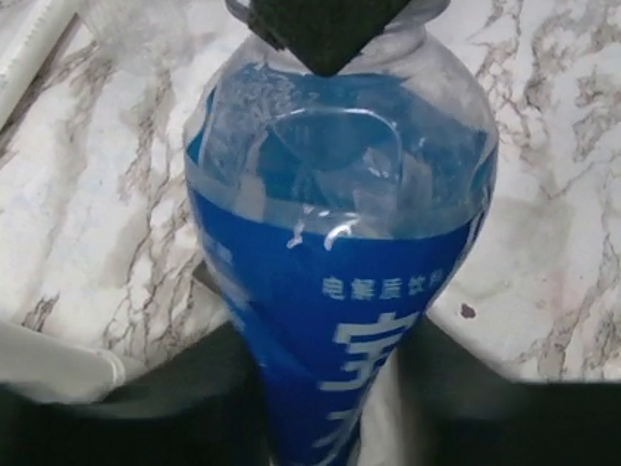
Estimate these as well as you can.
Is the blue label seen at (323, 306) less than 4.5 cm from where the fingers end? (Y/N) N
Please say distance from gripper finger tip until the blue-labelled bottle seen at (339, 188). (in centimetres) Roughly 8.0 cm
